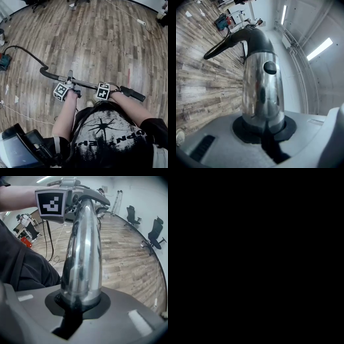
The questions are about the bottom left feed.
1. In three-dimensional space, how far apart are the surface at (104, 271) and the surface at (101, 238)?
approx. 87.6 cm
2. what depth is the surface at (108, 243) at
approx. 117.0 cm
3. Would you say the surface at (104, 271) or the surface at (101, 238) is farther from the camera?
the surface at (101, 238)
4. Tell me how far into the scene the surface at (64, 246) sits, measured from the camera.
approx. 118.2 cm
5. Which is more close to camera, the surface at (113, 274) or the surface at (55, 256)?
the surface at (113, 274)
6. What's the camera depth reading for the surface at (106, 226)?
approx. 162.9 cm
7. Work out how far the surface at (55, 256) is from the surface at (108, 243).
approx. 132.2 cm
